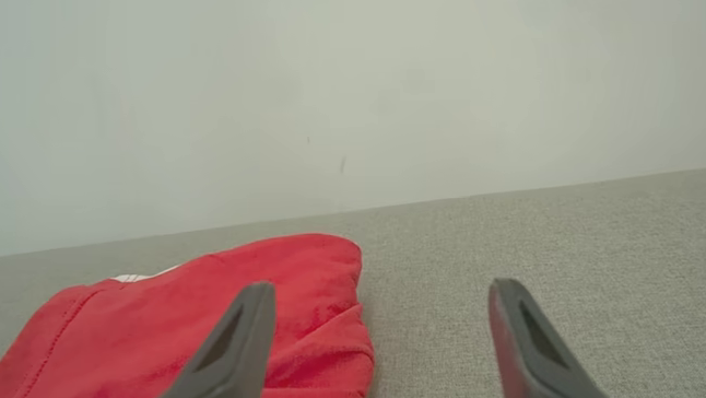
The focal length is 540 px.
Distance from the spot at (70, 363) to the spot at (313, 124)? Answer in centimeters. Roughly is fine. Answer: 45cm
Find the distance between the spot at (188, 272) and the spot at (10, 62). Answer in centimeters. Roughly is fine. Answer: 54cm
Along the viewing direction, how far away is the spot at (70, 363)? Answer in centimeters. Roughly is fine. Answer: 24cm
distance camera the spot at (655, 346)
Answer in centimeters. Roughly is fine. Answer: 25cm
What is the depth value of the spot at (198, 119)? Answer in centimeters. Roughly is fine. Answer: 67cm
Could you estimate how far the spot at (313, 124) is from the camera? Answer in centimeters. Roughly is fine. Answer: 65cm
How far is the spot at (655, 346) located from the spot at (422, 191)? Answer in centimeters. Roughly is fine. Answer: 42cm
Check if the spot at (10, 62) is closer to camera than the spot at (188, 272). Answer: Nope
